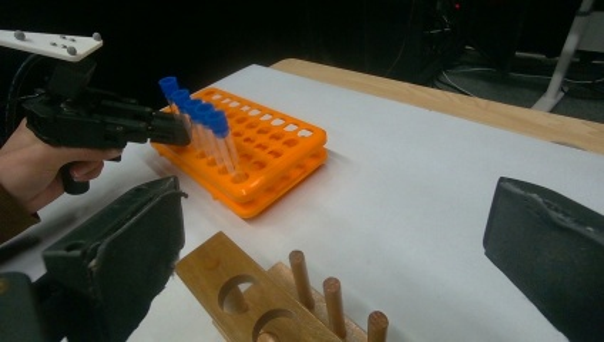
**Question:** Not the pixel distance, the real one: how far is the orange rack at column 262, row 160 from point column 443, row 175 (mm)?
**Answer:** I'd say 187 millimetres.

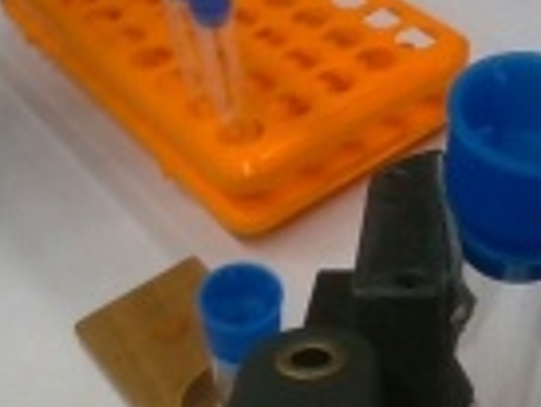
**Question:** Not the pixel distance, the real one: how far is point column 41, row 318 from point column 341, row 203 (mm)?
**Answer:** I'd say 123 millimetres.

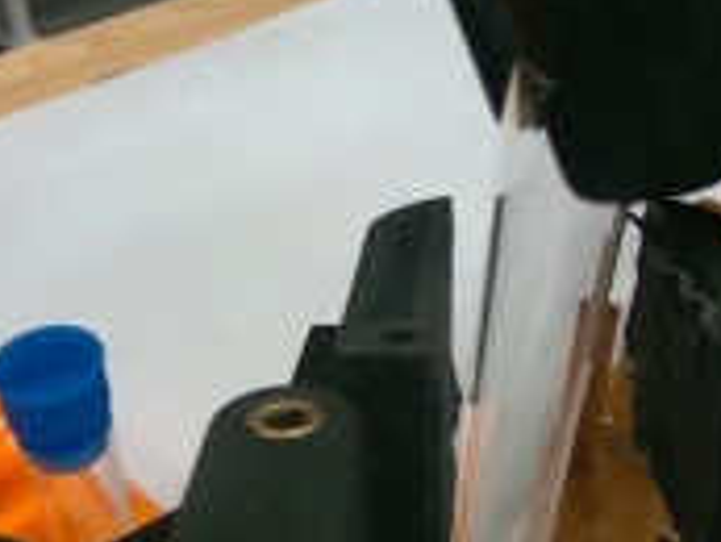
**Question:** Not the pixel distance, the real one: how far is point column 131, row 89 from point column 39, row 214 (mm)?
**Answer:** I'd say 107 millimetres.

